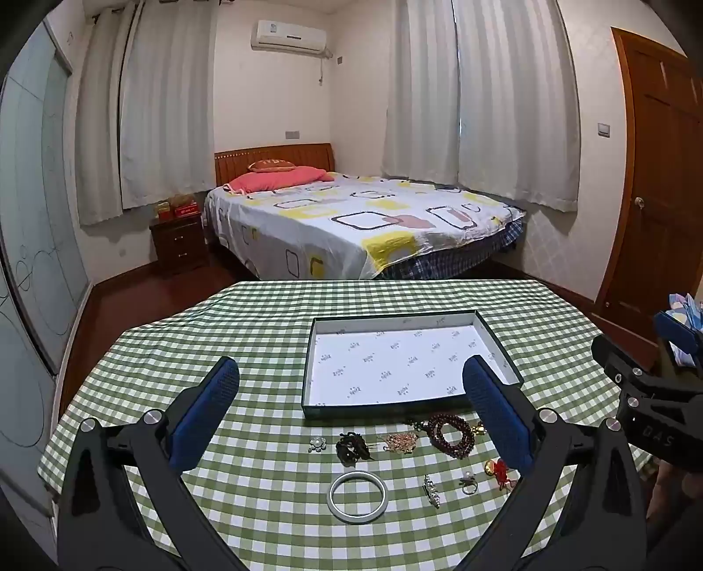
Say which is nearer to the lens: the spot at pixel (443,320) or the spot at pixel (435,436).
The spot at pixel (435,436)

Say which is nearer to the lens: the spot at pixel (458,211) or the spot at pixel (172,289).
The spot at pixel (458,211)

Say which is nearer to the lens: the spot at pixel (332,337) or the spot at pixel (162,134).
The spot at pixel (332,337)

What's the distance from my viewpoint to the spot at pixel (416,113), in m? Round it.
1.8 meters

If I drew a straight line from the spot at pixel (443,320) to the spot at pixel (416,113), how long would it be, in m? Round it.
1.9 meters

